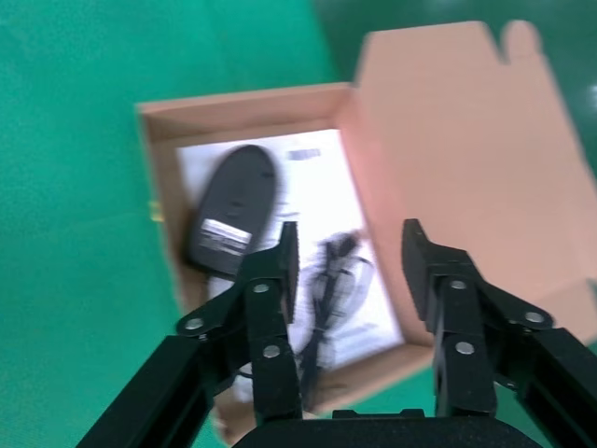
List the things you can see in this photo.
open cardboard box, computer mouse, bundled cable, white paper, gripper, green surface
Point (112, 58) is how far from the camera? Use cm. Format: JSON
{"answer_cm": 34.2}
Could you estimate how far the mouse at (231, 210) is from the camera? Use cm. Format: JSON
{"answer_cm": 31.1}
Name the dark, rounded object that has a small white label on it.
a computer mouse
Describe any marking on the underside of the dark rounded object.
It has a white rectangular label with dark, blurry print on it.
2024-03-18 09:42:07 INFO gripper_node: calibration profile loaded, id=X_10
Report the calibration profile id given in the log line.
The calibration profile id is X_10.
